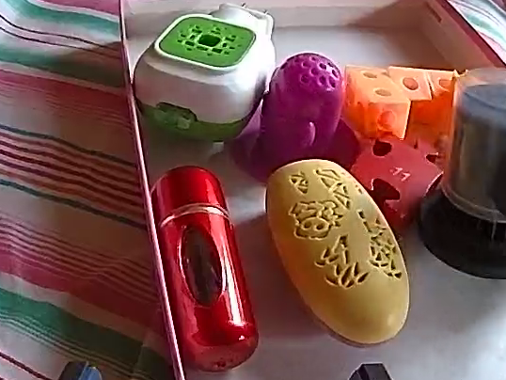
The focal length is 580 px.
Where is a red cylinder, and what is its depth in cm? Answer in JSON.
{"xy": [213, 323], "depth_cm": 17.0}
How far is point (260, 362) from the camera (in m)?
0.184
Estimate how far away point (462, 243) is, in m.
0.196
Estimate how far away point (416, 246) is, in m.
0.219
